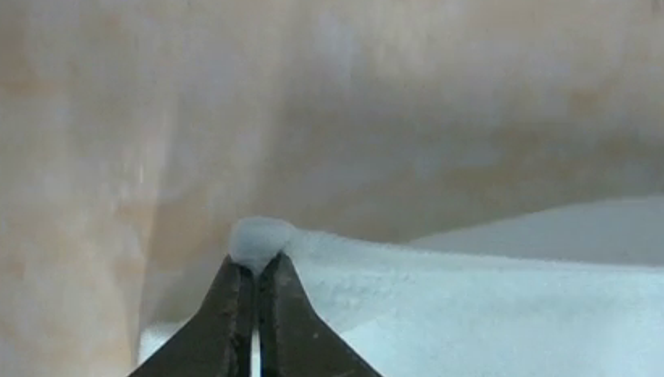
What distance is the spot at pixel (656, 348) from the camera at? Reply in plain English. The range from the camera to the spot at pixel (656, 348) is 29.2 cm.
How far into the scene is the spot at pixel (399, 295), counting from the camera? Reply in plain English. In this image, the depth of the spot at pixel (399, 295) is roughly 24.7 cm.
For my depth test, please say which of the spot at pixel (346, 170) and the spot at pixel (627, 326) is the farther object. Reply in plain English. Of the two, the spot at pixel (346, 170) and the spot at pixel (627, 326), the farther is the spot at pixel (627, 326).
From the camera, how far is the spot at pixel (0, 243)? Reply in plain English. The spot at pixel (0, 243) appears at a camera distance of 21.2 cm.
